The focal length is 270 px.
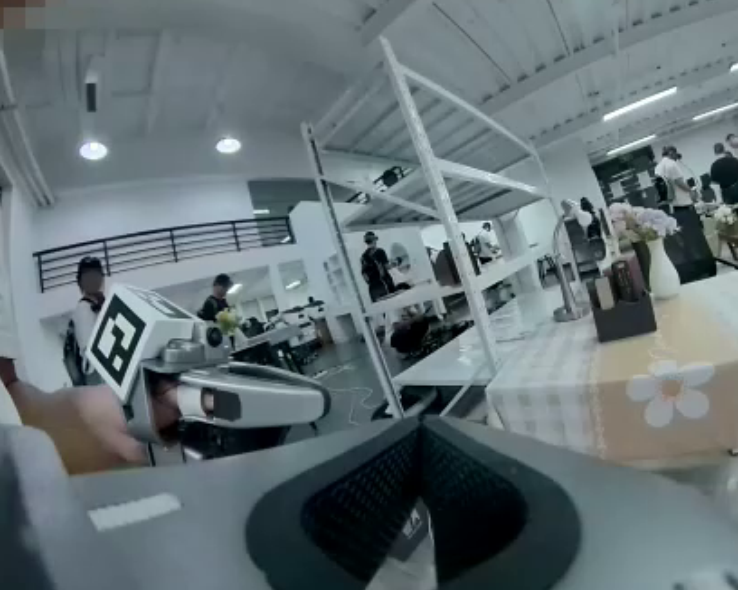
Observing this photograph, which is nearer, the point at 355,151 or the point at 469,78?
the point at 355,151

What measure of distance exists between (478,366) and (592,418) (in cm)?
59.6

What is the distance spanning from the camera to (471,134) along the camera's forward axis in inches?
58.84

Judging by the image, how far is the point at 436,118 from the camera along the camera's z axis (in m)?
1.248

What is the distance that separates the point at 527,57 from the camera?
6.267 feet

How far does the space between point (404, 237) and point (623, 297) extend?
4.328m

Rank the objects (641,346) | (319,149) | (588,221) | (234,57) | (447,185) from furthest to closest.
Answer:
1. (234,57)
2. (319,149)
3. (447,185)
4. (588,221)
5. (641,346)

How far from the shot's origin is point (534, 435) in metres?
0.553

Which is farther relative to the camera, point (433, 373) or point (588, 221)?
point (433, 373)

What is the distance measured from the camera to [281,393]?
187mm

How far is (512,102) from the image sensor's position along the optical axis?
245.9 cm

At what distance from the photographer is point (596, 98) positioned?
261.5 cm

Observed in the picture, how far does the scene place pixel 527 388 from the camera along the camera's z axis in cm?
55.5

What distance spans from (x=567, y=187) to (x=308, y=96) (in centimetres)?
493.3

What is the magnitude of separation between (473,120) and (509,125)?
2.900 m

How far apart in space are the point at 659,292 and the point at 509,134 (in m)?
1.476

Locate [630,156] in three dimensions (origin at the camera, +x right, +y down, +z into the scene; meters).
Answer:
(5.139, -2.841, 3.573)

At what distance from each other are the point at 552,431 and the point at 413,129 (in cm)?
97.1

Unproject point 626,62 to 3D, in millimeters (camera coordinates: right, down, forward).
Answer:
(2983, -2901, 1747)

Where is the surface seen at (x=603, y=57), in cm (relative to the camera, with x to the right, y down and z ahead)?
(226.9, -249.2, 157.9)

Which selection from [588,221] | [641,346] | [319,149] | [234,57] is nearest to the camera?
[641,346]

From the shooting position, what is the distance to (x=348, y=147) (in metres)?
1.361

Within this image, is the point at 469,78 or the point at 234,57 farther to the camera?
the point at 469,78
